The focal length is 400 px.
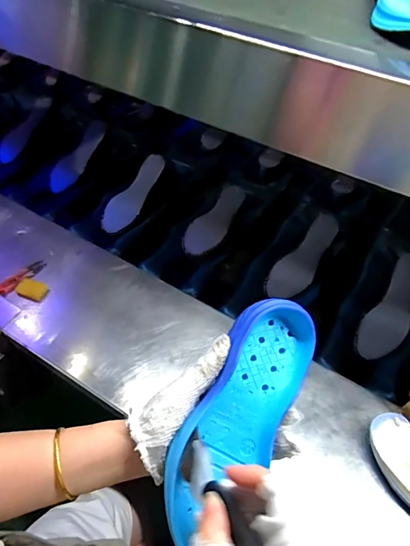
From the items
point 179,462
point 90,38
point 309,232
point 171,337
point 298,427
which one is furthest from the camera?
point 309,232

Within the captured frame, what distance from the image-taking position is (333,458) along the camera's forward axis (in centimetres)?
55.2

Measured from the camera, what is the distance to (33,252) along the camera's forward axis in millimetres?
758

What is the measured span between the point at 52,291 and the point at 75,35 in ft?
1.321

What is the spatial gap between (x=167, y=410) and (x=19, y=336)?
1.370 feet

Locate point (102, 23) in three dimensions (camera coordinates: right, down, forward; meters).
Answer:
(-0.120, -0.288, 0.473)

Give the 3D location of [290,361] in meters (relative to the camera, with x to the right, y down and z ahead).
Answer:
(0.081, 0.085, 0.377)

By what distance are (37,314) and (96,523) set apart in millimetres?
350

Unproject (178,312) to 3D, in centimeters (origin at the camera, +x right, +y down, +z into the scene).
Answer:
(-4.9, 7.2, 70.3)

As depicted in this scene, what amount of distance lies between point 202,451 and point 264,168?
0.854 metres

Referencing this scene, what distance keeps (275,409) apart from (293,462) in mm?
226

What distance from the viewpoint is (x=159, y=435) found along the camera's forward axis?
1.095 ft

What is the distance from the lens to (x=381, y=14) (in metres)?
0.432

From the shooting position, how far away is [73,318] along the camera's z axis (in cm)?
67.7

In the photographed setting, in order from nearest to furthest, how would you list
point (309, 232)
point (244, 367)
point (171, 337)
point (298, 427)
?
point (244, 367) → point (298, 427) → point (171, 337) → point (309, 232)

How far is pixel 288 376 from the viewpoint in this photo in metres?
0.372

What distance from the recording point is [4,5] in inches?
20.78

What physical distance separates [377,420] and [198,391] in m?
0.356

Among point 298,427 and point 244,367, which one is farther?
point 298,427

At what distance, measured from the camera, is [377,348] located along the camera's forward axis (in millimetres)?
729

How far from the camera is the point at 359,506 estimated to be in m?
0.513

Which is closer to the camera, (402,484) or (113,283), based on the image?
(402,484)

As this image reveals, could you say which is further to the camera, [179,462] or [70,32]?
[70,32]
